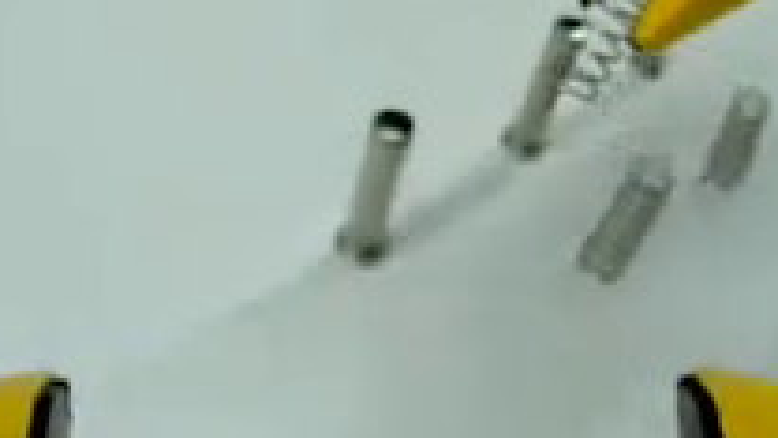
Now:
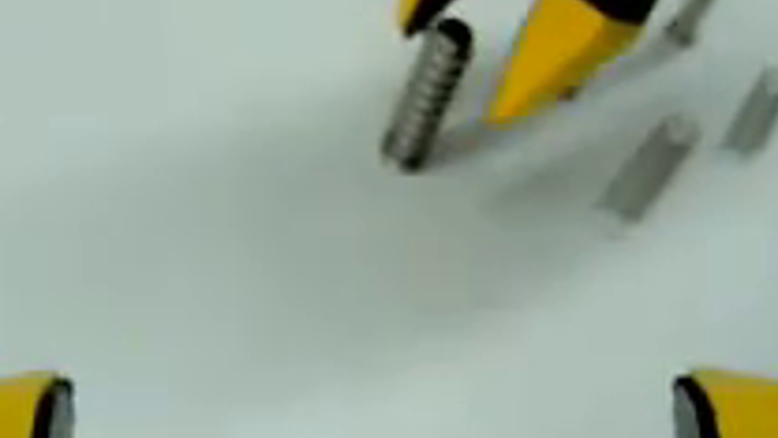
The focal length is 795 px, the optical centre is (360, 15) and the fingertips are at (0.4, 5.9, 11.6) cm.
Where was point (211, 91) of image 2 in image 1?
[169, 194]
